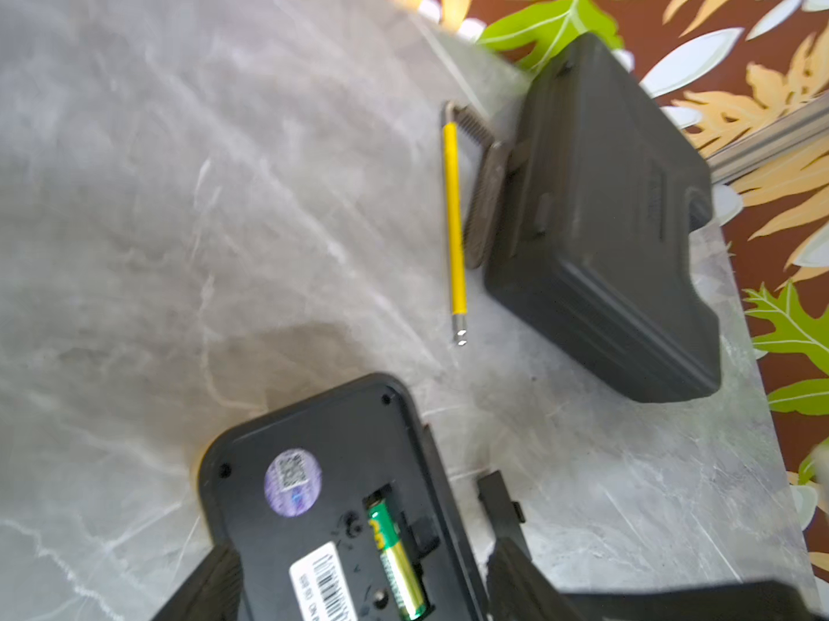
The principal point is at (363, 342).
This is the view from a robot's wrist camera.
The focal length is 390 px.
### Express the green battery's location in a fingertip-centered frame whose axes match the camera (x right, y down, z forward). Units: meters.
(0.017, 0.044, 0.073)

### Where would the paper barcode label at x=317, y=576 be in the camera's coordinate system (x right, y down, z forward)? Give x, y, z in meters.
(-0.018, 0.085, 0.151)

